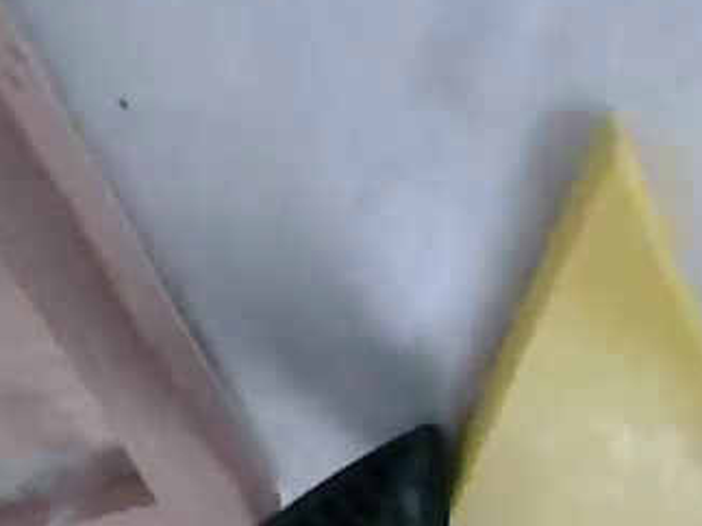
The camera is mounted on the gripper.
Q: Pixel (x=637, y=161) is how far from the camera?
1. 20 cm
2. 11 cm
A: 2
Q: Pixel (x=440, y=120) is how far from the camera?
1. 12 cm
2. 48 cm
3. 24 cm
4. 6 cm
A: 1
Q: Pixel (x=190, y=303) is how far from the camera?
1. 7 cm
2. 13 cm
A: 2
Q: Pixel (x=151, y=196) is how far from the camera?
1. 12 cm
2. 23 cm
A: 1
